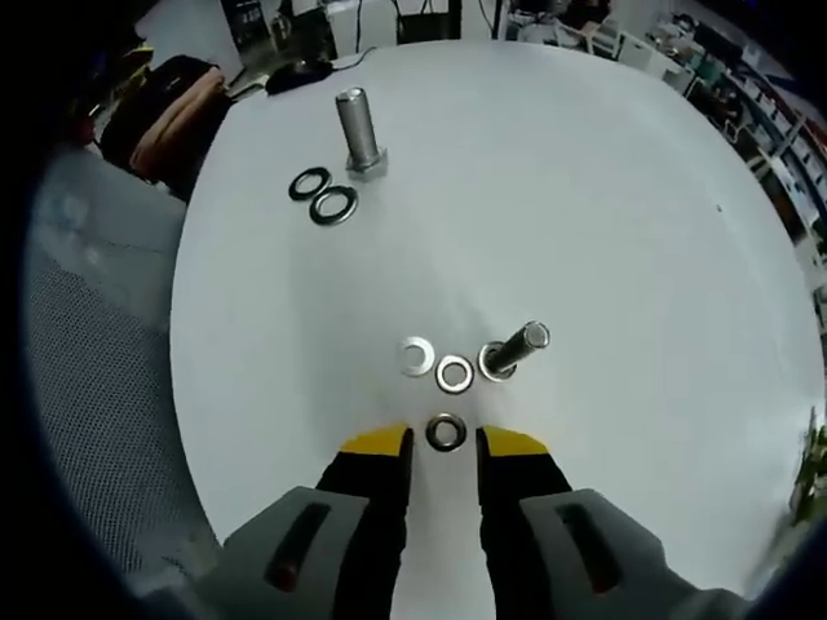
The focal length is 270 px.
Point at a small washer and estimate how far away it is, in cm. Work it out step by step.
Position in the image: (452, 361)
Edges: (454, 355), (454, 393)
Span in the image = 393 - 355 = 38 px
True span: about 1.9 cm
Depth = focal length * true span / span in the image = 270 * 1.9 / 38 = 13.5 cm
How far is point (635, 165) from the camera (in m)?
0.194
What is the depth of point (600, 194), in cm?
17.6
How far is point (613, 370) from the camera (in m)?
0.131
